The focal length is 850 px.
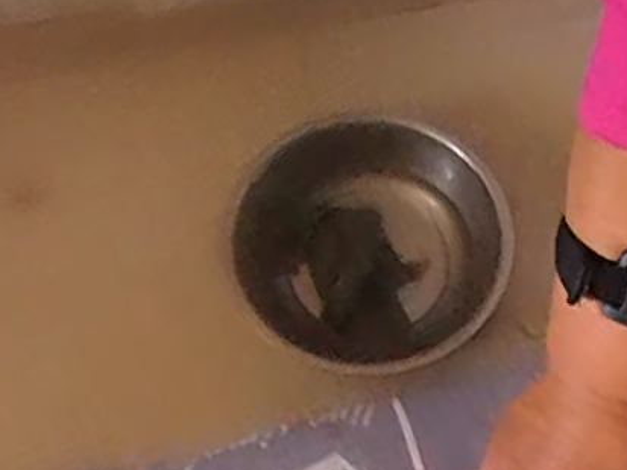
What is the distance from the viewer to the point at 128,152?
1.27 m

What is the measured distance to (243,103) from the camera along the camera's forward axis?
1249 mm

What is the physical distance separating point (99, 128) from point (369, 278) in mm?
467

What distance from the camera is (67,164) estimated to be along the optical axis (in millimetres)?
1254

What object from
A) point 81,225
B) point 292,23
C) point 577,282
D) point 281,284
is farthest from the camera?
point 81,225

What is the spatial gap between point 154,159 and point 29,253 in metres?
0.33

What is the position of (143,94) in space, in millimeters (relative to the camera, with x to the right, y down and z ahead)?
(-235, -196, 1186)

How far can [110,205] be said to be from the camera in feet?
4.51

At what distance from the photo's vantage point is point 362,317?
99.2 cm

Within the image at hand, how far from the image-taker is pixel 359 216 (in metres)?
1.02

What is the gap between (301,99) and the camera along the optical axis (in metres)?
1.28

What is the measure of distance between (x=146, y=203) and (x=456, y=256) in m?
0.59

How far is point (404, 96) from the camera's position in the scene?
1.29 metres

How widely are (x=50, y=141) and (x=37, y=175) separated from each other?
0.08 meters

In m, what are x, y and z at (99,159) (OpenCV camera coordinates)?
(-0.314, -0.113, 1.272)

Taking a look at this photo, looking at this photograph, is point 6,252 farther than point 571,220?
Yes

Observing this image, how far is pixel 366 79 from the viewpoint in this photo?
4.202ft

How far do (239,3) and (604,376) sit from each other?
82.3cm

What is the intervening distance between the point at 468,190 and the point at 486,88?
15.10 inches

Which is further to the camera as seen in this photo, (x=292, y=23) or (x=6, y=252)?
(x=6, y=252)

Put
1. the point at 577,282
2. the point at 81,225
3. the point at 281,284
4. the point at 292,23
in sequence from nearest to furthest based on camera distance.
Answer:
the point at 577,282, the point at 281,284, the point at 292,23, the point at 81,225

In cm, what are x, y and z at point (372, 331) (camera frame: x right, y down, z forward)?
(7.0, 11.1, 99.3)

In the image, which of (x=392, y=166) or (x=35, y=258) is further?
(x=35, y=258)
